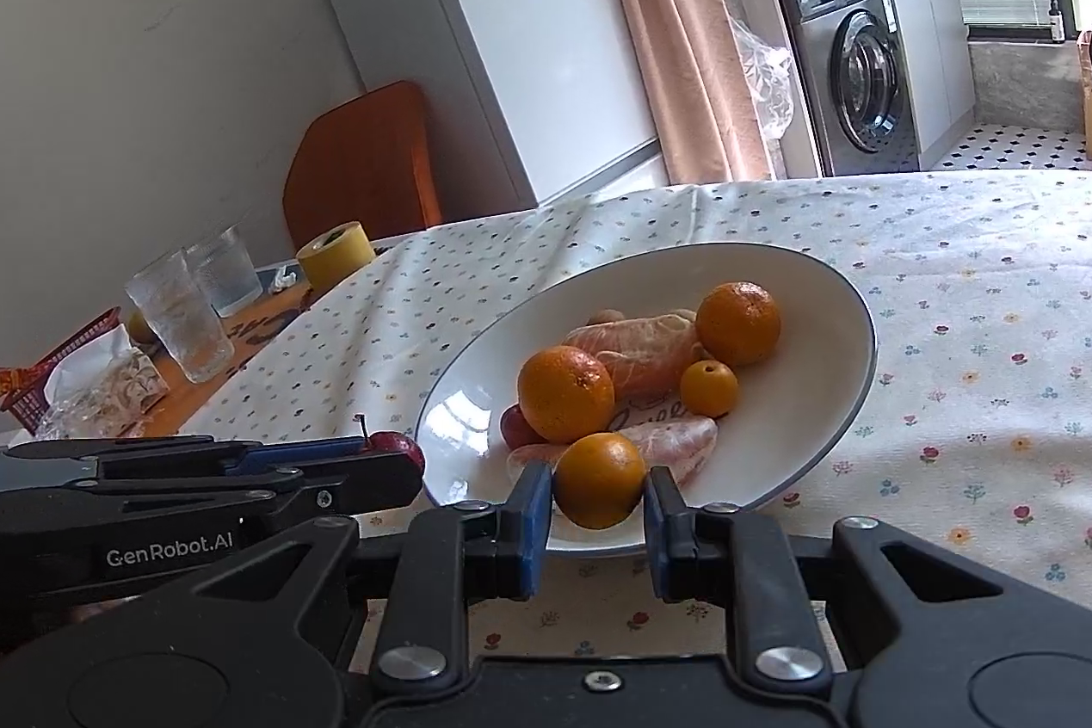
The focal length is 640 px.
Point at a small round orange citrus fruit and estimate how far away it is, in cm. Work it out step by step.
Position in the image: (738, 317)
Edges: (696, 323), (780, 323)
Size in the image = 780 - 696 = 84 px
Real size ~ 3.9 cm
Distance = focal length * real size / size in the image = 640 * 3.9 / 84 = 29.7 cm
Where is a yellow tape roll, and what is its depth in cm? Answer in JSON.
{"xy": [336, 255], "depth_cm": 61.9}
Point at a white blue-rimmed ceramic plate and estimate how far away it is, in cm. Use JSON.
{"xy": [805, 394], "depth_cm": 26.0}
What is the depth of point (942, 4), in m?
1.97
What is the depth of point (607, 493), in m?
0.13
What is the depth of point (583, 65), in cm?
114.0
